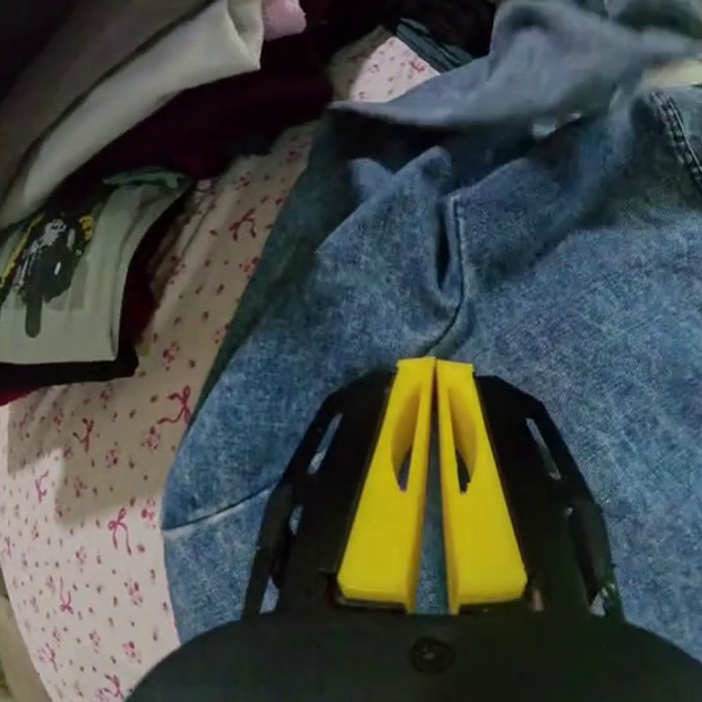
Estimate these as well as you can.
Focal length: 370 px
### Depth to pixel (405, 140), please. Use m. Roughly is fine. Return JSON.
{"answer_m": 0.19}

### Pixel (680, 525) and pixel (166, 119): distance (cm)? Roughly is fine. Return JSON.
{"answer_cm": 34}

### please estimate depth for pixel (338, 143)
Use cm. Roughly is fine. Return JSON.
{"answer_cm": 22}

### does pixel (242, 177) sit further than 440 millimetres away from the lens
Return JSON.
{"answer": false}

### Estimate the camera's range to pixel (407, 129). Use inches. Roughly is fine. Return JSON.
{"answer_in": 7}

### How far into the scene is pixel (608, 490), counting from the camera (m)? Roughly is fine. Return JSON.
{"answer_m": 0.11}

